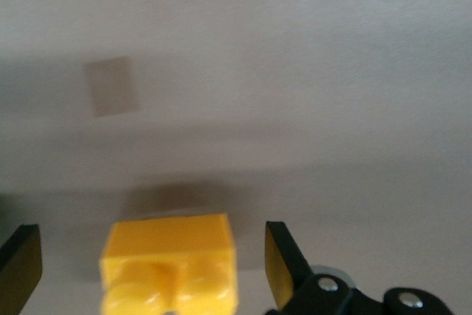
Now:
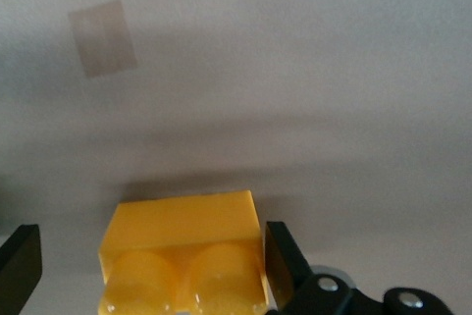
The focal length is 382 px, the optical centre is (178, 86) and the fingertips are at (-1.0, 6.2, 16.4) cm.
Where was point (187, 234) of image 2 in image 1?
[174, 248]
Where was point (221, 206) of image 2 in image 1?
[200, 226]
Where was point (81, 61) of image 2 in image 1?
[93, 102]
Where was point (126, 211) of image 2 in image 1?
[122, 229]
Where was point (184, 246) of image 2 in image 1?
[171, 258]
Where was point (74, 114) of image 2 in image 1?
[82, 143]
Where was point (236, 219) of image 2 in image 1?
[213, 237]
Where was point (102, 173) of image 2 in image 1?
[104, 190]
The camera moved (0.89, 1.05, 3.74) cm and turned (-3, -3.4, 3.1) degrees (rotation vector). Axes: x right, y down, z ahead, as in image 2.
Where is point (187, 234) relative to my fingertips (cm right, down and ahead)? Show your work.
Same point in image 1: (174, 248)
Lens distortion: small, but there's too little parallax to triangulate reliably
Depth by eye ≈ 14.8 cm
Right of the camera = (x - centre x) · depth / focal length = (187 - 178) · 14.8 / 382 = 0.3 cm
Down from the camera = (y - centre y) · depth / focal length = (234 - 86) · 14.8 / 382 = 5.7 cm
Offset = (right, down, depth) - fingertips = (0.3, 5.7, 14.8) - (-1.0, 6.2, 16.4) = (1.3, -0.5, -1.6) cm
Between the fingers? yes
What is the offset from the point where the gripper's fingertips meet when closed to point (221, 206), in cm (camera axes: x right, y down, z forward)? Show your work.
Same point in image 1: (200, 226)
Lens distortion: small
Without the rotation = (200, 226) rotated by (3, 3.4, -3.1) degrees = (229, 202)
Parallax in x = 229 - 221 = 8 px, too small to triangulate
Depth by eye ≈ 16.3 cm
Right of the camera = (x - centre x) · depth / focal length = (221 - 178) · 16.3 / 382 = 1.8 cm
Down from the camera = (y - centre y) · depth / focal length = (206 - 86) · 16.3 / 382 = 5.1 cm
Offset = (right, down, depth) - fingertips = (1.8, 5.1, 16.3) - (-1.0, 6.2, 16.4) = (2.8, -1.1, -0.1) cm
Between the fingers? maybe
